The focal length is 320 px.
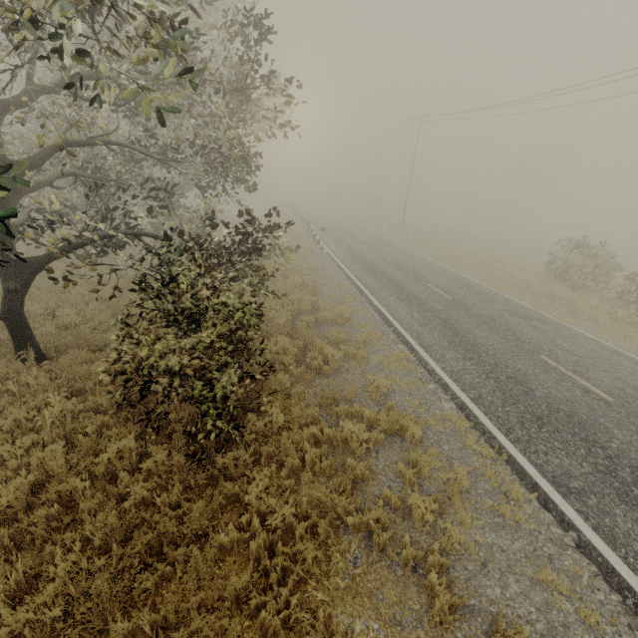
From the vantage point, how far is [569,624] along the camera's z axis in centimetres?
385

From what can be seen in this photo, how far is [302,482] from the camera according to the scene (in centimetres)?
547

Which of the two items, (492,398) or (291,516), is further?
(492,398)

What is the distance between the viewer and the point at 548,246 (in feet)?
107

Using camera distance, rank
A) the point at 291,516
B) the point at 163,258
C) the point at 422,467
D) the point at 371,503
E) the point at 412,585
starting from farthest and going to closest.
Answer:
1. the point at 163,258
2. the point at 422,467
3. the point at 371,503
4. the point at 291,516
5. the point at 412,585

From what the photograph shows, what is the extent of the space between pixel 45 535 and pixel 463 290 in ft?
54.2

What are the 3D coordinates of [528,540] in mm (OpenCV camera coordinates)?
(3132, 3311, 4762)

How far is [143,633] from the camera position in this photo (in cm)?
360

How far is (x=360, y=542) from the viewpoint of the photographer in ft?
15.1

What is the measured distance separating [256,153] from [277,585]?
33.5 feet

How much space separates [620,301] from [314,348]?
16.9 meters

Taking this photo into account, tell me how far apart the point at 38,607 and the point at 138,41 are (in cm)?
646

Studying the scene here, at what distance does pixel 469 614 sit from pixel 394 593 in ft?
2.93

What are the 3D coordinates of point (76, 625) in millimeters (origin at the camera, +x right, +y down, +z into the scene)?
(-2778, 3508, 3650)

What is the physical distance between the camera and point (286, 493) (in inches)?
203

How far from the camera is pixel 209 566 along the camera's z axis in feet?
14.0

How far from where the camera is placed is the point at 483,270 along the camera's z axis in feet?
71.4

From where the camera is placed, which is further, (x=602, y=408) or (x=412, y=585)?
(x=602, y=408)

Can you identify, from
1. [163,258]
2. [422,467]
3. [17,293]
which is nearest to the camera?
[422,467]

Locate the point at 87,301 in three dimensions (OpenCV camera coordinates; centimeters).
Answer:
(-864, -65, 1189)

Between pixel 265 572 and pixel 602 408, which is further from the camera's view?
pixel 602 408

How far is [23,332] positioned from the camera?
25.0 ft
